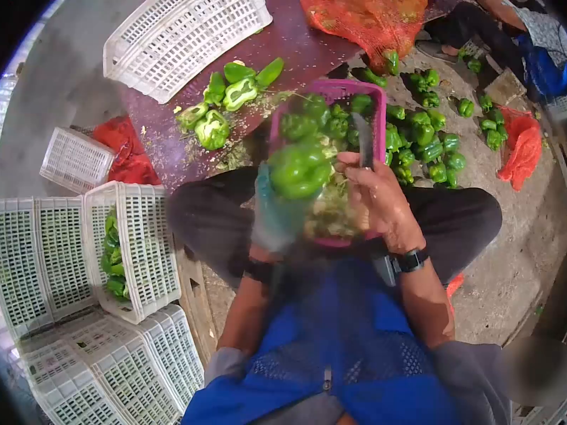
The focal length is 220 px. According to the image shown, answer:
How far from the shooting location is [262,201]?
14.65 inches

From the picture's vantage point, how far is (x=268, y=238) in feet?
1.27

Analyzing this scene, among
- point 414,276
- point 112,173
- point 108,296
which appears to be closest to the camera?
point 414,276

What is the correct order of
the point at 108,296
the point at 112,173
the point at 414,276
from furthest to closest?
the point at 112,173 > the point at 108,296 > the point at 414,276

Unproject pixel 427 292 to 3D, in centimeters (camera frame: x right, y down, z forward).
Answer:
(24.6, 13.5, 29.6)

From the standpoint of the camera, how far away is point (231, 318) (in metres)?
0.36

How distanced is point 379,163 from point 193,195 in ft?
1.30

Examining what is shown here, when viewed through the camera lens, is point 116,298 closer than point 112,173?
Yes

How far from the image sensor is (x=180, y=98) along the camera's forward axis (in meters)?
0.62

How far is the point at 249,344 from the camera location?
350 mm

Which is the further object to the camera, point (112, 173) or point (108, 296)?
point (112, 173)

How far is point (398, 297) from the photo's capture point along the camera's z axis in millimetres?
323

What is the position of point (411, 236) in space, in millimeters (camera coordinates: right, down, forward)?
(203, 36, 303)

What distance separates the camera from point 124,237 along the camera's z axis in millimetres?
587

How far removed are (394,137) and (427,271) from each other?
0.56m

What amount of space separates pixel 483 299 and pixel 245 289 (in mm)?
1208

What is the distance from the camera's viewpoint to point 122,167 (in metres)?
0.96

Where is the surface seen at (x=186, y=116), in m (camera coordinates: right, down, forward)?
(-0.283, -0.280, 0.545)

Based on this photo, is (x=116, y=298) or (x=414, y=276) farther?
(x=116, y=298)

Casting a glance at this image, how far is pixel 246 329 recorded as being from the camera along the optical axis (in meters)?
0.35

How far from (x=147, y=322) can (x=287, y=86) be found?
95.7 centimetres

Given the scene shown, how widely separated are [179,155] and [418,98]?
3.345 feet

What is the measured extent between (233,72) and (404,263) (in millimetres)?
632
